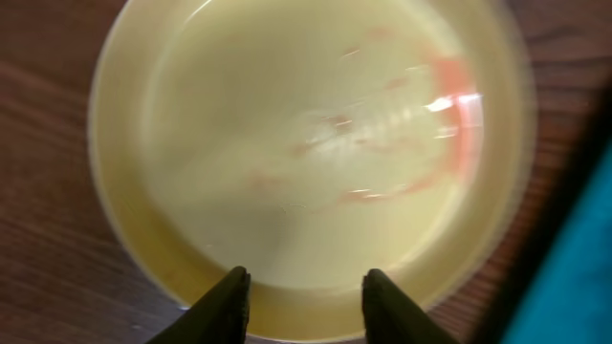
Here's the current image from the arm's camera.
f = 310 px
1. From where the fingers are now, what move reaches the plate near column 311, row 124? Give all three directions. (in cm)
0.2 cm right, 3.0 cm up, 6.5 cm forward
